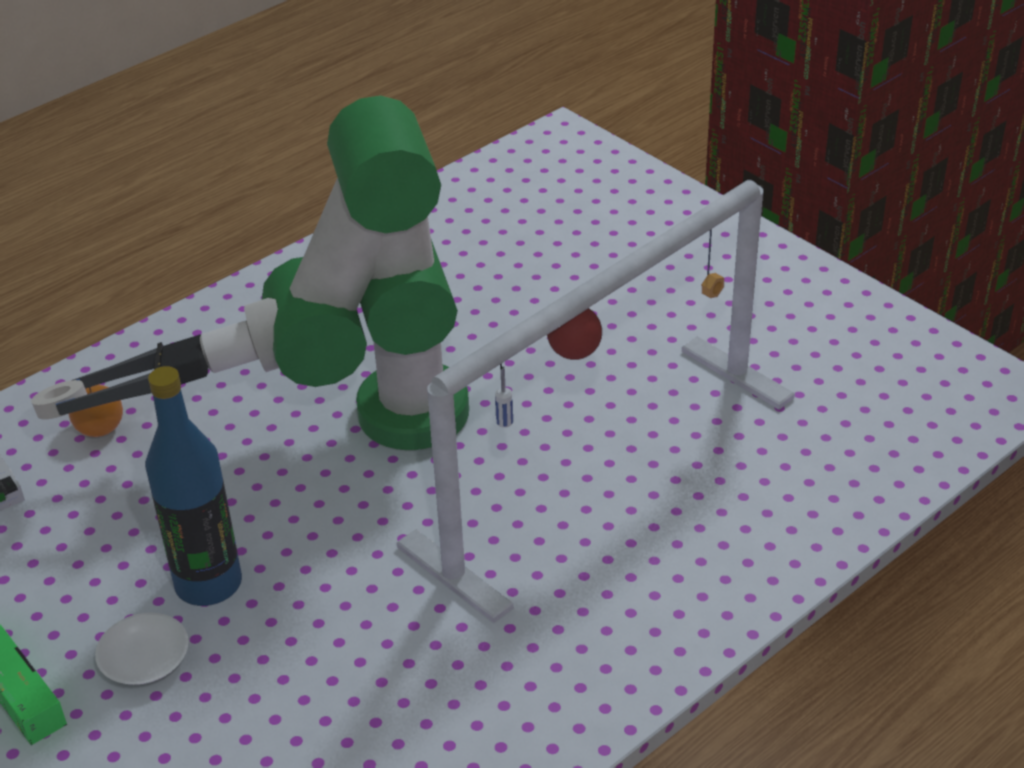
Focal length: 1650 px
Operator: Point column 446, row 366 is how far from the camera?
Robot: 6.8 ft
Operator: How far from the camera would you say the nut at column 712, row 285 is?
Robot: 6.3 ft
Operator: Tell me the depth offset from the screwdriver at column 503, row 404 to point column 789, row 168.
Robot: 3.5 ft
Operator: What's the depth to the ball at column 577, row 336?
Robot: 5.7 ft
Operator: For this image, is point column 425, row 378 less than 10 ft away from the camera? (yes/no)
Robot: yes
